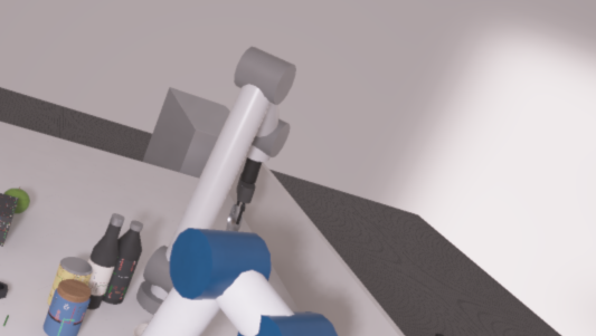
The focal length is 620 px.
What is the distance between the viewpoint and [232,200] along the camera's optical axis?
2.52 metres

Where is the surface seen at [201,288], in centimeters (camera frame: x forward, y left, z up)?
(82.8, 13.1, -16.5)

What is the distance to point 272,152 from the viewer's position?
1.63m

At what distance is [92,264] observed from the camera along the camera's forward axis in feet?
4.37

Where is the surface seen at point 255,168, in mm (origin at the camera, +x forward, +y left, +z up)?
(1678, 116, 0)

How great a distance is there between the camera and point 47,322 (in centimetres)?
120.1

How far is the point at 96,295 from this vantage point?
4.439 feet

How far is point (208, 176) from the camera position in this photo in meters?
1.44

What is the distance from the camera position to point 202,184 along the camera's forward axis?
1.44 metres

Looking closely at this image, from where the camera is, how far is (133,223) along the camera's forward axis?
1392mm
